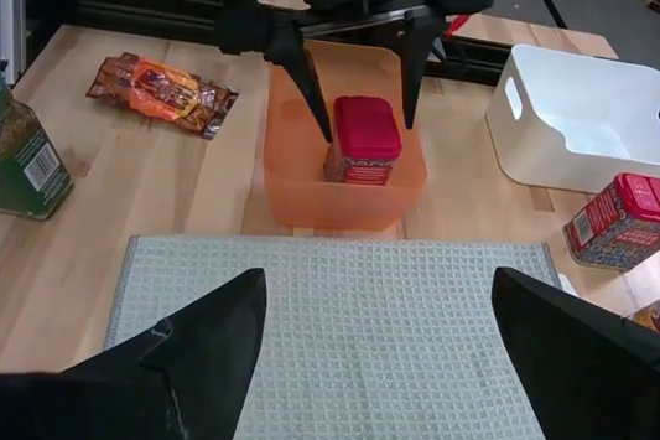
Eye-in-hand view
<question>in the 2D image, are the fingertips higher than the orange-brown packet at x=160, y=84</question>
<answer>No.</answer>
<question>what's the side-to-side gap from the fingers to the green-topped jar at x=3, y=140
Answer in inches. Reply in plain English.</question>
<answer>9.1 inches left to line up with the green-topped jar at x=3, y=140.</answer>
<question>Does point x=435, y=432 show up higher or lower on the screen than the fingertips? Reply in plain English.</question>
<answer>Point x=435, y=432 is lower in the camera image.</answer>
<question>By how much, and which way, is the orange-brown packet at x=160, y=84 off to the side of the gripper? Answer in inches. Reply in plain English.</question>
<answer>7.9 inches left, approximately.</answer>
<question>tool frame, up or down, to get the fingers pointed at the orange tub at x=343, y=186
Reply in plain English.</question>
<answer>In gripper coordinates, pointing straight at the orange tub at x=343, y=186 requires the gripper to move down.</answer>
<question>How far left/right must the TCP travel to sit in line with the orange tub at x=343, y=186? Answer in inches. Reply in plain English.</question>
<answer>Around 0.7 inches left.</answer>
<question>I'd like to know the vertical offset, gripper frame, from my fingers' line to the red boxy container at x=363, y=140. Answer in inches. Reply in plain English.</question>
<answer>Roughly 0.2 inches up.</answer>
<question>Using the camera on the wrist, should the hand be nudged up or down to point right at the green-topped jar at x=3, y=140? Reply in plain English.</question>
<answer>Up in the wrist-cam view.</answer>
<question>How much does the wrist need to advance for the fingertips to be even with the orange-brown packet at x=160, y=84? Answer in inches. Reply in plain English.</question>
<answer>That'd be 12.8 inches.</answer>
